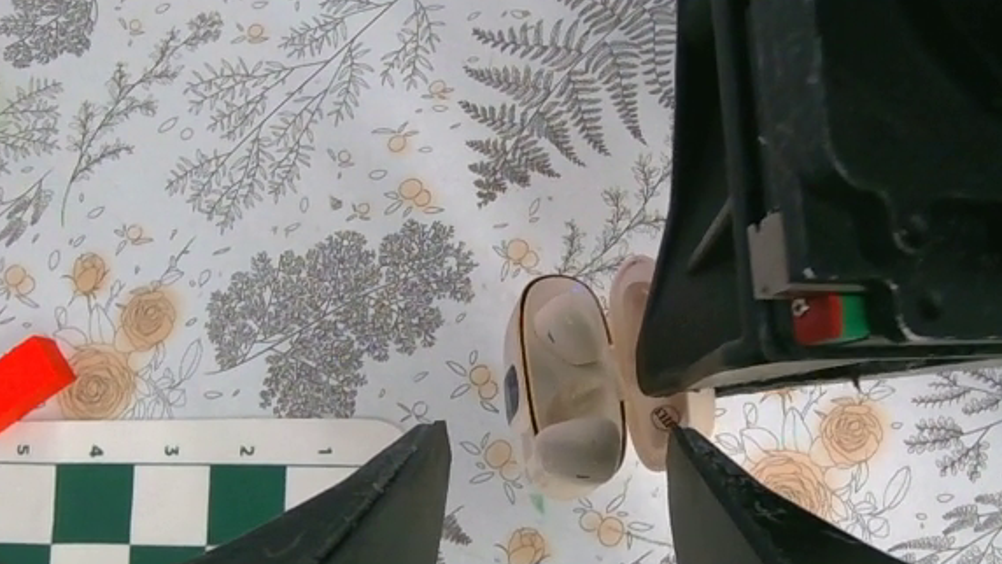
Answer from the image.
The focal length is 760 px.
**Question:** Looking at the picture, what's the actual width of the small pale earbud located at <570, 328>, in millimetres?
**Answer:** 14 mm

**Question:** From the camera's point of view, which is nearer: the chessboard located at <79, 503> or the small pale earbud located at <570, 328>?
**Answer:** the small pale earbud

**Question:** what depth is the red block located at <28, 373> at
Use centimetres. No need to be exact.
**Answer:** 35 cm

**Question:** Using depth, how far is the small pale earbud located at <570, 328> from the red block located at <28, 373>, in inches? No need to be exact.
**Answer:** 12 in

